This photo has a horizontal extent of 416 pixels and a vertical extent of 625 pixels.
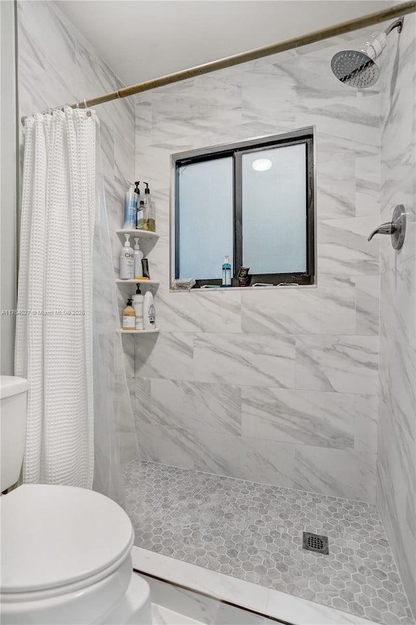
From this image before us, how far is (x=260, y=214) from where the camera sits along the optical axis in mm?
1928

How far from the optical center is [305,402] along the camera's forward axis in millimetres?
1736

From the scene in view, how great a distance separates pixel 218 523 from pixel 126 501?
49 centimetres

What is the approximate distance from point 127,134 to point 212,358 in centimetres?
152

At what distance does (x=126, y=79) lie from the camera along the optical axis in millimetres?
2035

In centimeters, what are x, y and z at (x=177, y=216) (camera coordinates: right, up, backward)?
(-20, 63, -213)

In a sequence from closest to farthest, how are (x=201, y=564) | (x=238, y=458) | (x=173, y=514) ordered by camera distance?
(x=201, y=564) → (x=173, y=514) → (x=238, y=458)

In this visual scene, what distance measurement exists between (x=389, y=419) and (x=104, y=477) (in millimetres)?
1242

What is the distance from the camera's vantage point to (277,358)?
1.79 metres

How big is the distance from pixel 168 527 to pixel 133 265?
4.60ft

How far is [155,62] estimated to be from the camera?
1.88 meters

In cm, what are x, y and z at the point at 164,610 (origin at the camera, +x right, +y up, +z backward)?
(-15, -100, -108)

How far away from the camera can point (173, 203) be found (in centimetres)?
210

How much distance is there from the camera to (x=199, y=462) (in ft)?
6.43

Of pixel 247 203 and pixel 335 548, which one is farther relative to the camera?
pixel 247 203

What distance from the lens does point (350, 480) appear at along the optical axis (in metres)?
1.66

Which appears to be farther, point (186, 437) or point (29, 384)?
point (186, 437)

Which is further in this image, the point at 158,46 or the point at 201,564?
the point at 158,46

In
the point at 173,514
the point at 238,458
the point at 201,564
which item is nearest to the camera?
the point at 201,564

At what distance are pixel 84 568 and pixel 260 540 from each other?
33.4 inches

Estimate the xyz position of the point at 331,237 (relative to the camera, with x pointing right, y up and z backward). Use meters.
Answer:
(0.65, 0.40, -1.69)

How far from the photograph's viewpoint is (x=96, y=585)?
75 cm

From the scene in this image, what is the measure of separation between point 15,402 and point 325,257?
1546 mm
